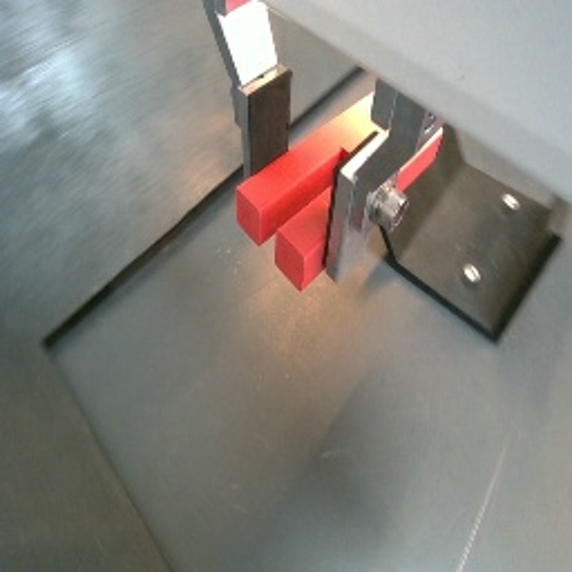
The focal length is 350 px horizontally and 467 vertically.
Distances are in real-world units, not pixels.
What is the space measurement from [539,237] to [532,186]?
0.06m

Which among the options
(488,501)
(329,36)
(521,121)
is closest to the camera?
(521,121)

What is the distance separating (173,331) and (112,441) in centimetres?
6.3

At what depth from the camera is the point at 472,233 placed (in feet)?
0.89

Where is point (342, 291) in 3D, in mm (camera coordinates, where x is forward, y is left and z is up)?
(256, -46, -2)

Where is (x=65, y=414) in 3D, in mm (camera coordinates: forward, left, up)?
(200, 123, -55)

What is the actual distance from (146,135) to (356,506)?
0.24 metres

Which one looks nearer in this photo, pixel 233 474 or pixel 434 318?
pixel 233 474

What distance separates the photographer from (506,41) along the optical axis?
56mm

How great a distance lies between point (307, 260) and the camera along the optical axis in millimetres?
129

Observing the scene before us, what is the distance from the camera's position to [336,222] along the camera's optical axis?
0.12 metres

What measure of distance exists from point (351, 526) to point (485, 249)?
0.602 ft

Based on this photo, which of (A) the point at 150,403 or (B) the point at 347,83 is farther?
(B) the point at 347,83

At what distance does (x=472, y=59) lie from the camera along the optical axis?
0.06m

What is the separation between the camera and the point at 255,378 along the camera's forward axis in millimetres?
224

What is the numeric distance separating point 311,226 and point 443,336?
147 millimetres

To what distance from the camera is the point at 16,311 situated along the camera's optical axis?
224 mm

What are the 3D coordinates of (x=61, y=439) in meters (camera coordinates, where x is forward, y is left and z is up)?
(0.186, 0.117, -0.061)

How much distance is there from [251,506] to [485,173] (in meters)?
0.29

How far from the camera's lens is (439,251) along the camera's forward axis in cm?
26.2

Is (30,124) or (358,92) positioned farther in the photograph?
(358,92)

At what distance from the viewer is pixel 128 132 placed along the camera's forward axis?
0.27 meters

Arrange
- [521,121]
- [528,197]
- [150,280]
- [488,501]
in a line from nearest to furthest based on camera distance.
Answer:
[521,121], [488,501], [150,280], [528,197]
